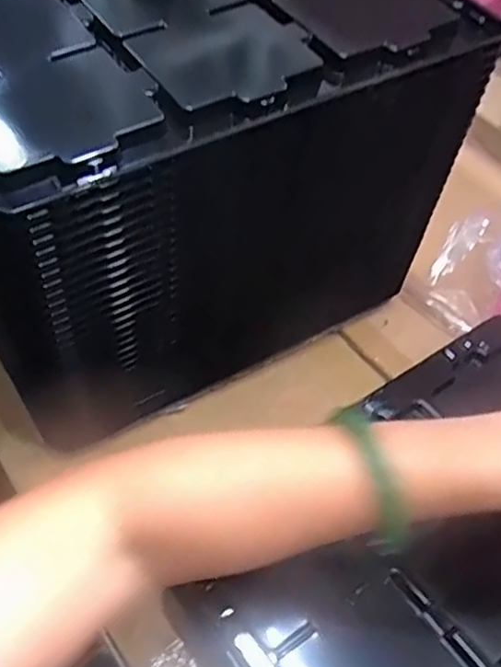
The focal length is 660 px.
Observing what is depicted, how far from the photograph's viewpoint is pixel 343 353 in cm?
59.5

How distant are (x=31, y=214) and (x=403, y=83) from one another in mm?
232

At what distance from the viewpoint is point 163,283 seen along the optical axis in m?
0.416

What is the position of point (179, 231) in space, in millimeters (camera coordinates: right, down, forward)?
(-42, -59, 390)

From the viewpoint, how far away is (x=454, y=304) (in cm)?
59.7

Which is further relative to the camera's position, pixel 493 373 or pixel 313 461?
pixel 493 373

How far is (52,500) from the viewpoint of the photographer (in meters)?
0.298

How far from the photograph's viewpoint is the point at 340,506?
0.325 meters

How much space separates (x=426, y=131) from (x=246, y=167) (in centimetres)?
13.6

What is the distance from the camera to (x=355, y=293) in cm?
55.5

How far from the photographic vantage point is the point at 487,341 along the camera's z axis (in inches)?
21.07

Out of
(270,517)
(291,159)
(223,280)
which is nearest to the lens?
(270,517)

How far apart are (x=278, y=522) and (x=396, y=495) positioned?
59 millimetres

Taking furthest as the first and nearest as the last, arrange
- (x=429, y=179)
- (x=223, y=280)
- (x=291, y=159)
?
(x=429, y=179) → (x=223, y=280) → (x=291, y=159)

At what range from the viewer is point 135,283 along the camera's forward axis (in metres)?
0.400

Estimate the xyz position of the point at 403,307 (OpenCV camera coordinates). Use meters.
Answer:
(0.135, -0.021, 0.607)

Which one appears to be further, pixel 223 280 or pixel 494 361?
pixel 494 361

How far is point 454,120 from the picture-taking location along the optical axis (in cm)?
46.0

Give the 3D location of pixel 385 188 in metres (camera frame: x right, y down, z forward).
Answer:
(0.090, -0.097, 0.470)

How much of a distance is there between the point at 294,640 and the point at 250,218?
0.852 feet

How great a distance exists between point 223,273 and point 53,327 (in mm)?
120

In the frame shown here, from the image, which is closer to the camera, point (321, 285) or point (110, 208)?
point (110, 208)

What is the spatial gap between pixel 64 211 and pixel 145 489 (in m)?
0.141
